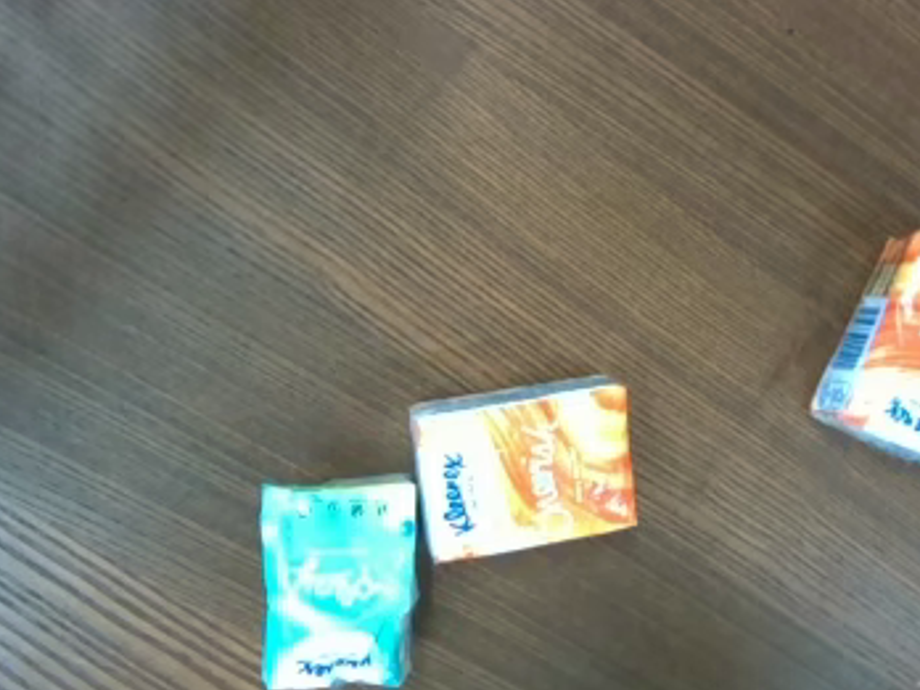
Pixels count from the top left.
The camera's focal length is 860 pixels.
the packet at x=342, y=524 - width - 4.9 cm
